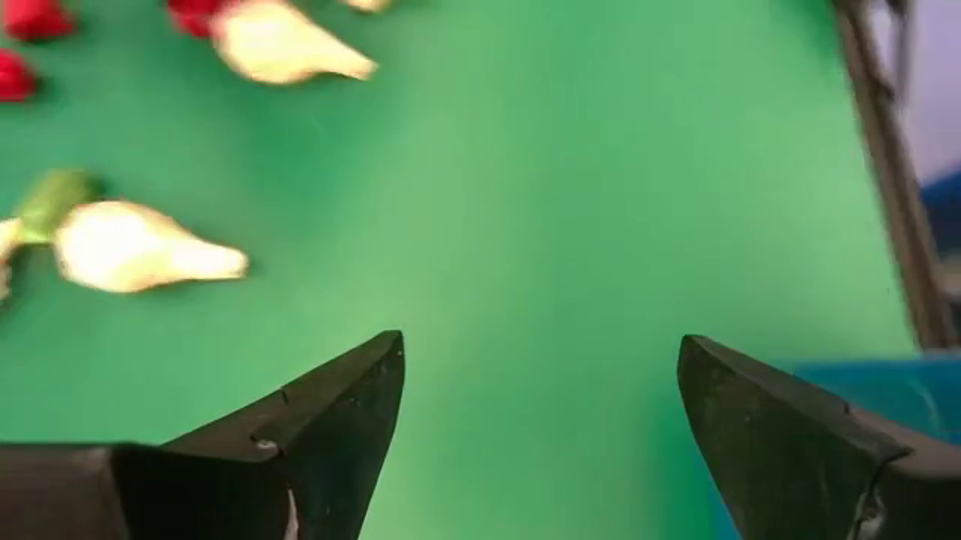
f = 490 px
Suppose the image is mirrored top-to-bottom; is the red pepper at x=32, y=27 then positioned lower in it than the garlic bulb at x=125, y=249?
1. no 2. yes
2
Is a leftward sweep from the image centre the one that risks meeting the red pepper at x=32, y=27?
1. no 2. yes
2
